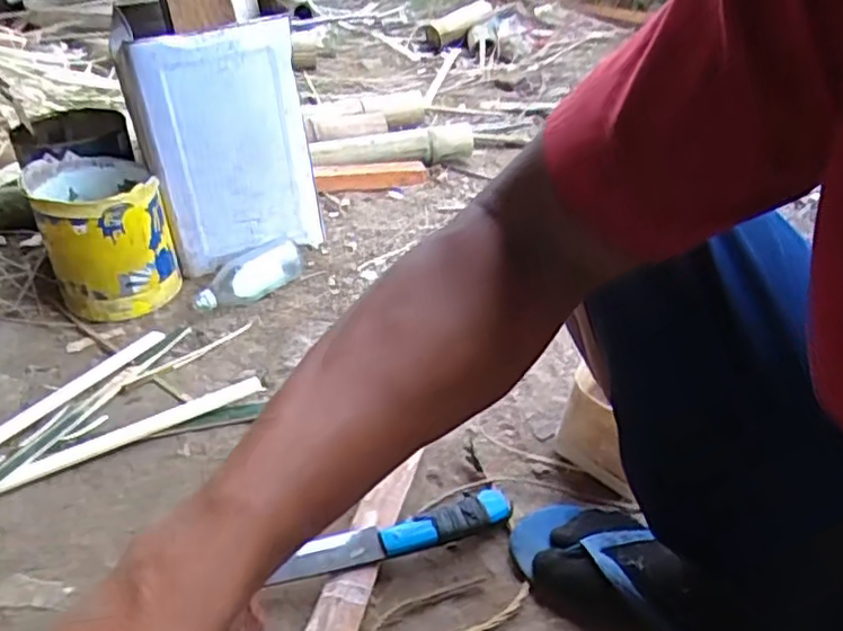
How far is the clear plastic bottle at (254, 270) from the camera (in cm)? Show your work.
Endpoints: (194, 305), (300, 252)
Actual size ≈ 17.3 cm
Size in the image = √((300 - 194)² + (305 - 252)²) = 119 px
Focal length ≈ 710 px
Distance from the camera = focal length × actual size / size in the image = 710 × 17.3 / 119 = 103.2 cm
